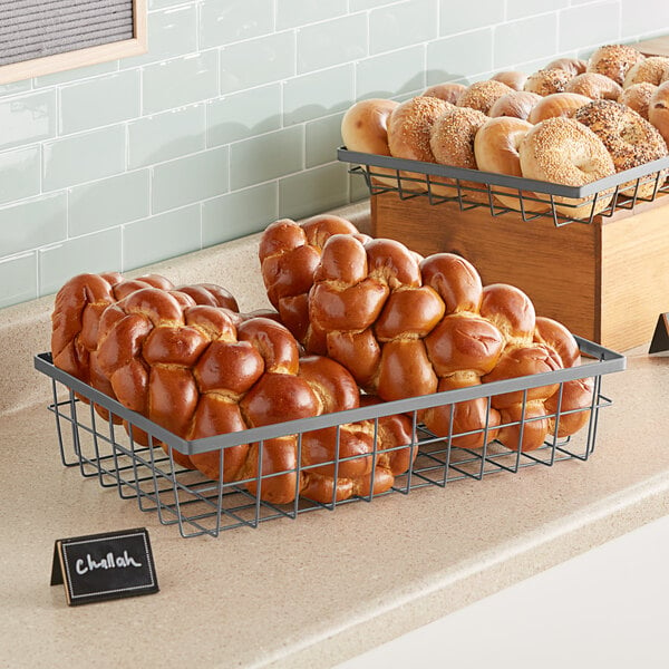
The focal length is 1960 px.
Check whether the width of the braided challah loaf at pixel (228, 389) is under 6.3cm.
nope
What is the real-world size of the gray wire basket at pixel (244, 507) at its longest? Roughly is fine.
I'd put the gray wire basket at pixel (244, 507) at 51cm.
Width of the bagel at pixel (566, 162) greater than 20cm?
nope
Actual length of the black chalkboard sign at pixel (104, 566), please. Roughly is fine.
I make the black chalkboard sign at pixel (104, 566) about 9cm.
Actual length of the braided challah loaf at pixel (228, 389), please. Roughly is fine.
Roughly 34cm at its longest.
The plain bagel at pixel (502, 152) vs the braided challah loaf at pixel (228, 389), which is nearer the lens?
Pretty sure it's the braided challah loaf.
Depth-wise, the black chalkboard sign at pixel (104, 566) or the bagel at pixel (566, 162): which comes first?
The closer one is the black chalkboard sign.
